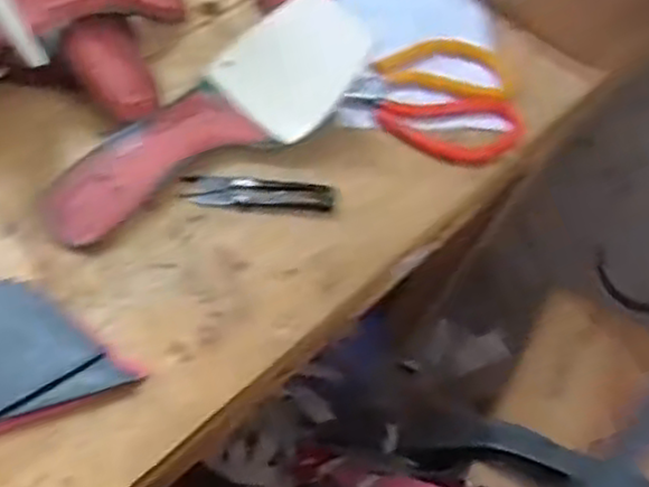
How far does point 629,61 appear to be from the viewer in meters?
0.670

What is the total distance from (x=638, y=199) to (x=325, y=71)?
2.251ft

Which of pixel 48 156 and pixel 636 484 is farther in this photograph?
pixel 636 484

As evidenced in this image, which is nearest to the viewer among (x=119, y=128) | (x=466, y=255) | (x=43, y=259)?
(x=43, y=259)

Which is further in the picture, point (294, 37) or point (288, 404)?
point (288, 404)

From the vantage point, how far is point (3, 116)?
0.517 meters

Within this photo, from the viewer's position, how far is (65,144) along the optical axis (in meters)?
0.515

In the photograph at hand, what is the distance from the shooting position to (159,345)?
1.490 ft

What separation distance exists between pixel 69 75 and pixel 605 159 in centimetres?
81.5

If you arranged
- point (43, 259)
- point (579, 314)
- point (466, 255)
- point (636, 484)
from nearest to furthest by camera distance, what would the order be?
point (43, 259) < point (636, 484) < point (579, 314) < point (466, 255)

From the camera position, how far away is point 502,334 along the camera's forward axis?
1.262 metres

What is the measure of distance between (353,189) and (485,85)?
14.9cm

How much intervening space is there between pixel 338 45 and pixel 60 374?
0.280 m

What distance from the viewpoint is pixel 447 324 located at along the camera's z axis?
1.290 m

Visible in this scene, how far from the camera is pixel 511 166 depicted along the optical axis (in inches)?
23.17

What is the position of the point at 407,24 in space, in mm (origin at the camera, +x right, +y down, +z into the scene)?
(72, -195, 693)

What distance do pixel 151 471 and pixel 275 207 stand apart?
0.197 meters

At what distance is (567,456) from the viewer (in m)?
0.645

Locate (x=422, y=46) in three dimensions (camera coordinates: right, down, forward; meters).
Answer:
(0.076, -0.158, 0.627)

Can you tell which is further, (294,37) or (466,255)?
(466,255)

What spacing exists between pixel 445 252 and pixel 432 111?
405 millimetres

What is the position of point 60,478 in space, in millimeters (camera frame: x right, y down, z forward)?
(-144, 129, 401)

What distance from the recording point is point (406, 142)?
1.879 feet
